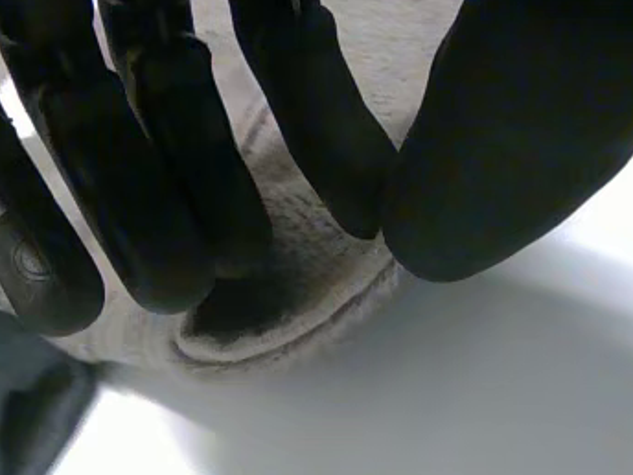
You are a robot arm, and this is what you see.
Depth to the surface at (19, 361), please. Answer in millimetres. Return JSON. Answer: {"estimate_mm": 234}
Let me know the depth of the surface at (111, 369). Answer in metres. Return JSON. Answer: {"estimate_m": 0.234}
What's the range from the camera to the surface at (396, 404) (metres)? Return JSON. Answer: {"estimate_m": 0.181}
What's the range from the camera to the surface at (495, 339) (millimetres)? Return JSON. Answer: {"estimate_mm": 183}
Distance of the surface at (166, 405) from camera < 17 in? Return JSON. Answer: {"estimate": true}
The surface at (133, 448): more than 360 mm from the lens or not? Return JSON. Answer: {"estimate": false}
